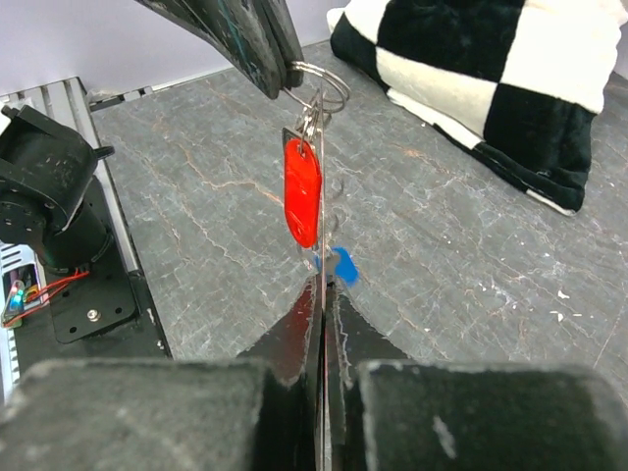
Do you think the black-and-white checkered pillow at column 504, row 79 or point column 59, row 73 is closer to the camera?
Answer: The black-and-white checkered pillow at column 504, row 79.
what is distance of point column 555, row 150 to the camera
No need to be exact.
Answer: 0.46 m.
How far off is point column 419, row 228 from whoever took this picture? No need to be exact.
Answer: 0.45 m.
Estimate depth: point column 214, row 332. No need to be exact.
Answer: 0.39 m.
Estimate the distance from the camera to point column 511, row 161. No need to be exact.
Answer: 0.48 m.
